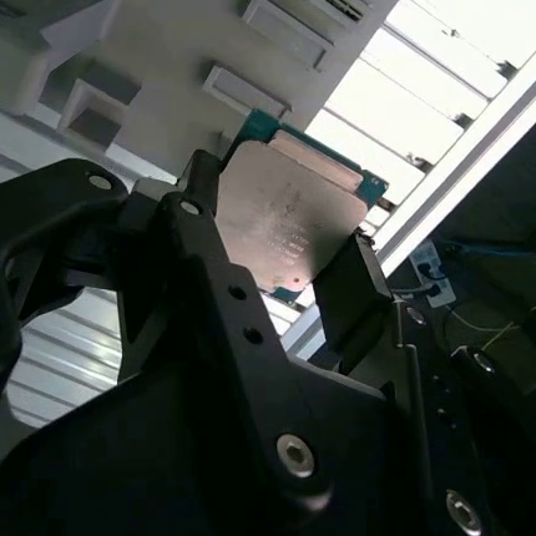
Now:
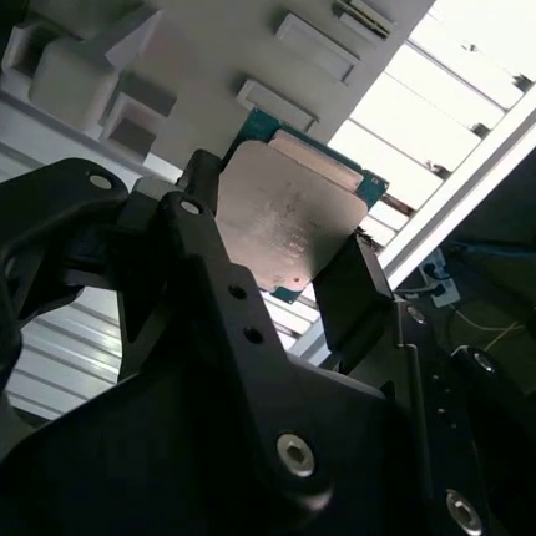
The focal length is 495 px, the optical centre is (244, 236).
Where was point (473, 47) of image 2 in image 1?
[454, 32]
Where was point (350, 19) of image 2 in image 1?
[321, 0]
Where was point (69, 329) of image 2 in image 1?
[40, 330]
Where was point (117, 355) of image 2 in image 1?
[91, 357]
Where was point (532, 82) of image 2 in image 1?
[517, 70]
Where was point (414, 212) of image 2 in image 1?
[395, 207]
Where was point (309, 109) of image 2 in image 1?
[281, 97]
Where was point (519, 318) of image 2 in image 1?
[515, 318]
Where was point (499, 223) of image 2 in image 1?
[495, 222]
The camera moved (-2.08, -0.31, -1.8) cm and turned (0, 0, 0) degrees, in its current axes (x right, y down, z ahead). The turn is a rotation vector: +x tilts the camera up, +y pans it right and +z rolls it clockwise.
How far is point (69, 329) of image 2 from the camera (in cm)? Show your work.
In image 1: (40, 330)
Lens distortion: small
Corrected for the turn = (40, 330) rotated by (0, 0, 0) degrees = (40, 330)
Parallax in x = 40 - 69 = -29 px
Pixels from centre = 40 - 244 = -204 px
Depth = (focal length * move right - pixels from centre * move ahead) / parallax = (495 * (-2.08) - (-204) * (-1.8)) / (-29) = (-1029.6 - 367.2) / (-29) = -1396.8 / (-29) = 48.2 cm
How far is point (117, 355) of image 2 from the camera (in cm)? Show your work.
In image 1: (91, 357)
Lens distortion: small
Corrected for the turn = (91, 357) rotated by (0, 0, 0) degrees = (91, 357)
Parallax in x = 91 - 117 = -26 px
Pixels from centre = 91 - 244 = -153 px
Depth = (focal length * move right - pixels from centre * move ahead) / parallax = (495 * (-2.08) - (-153) * (-1.8)) / (-26) = (-1029.6 - 275.4) / (-26) = -1305 / (-26) = 50.2 cm
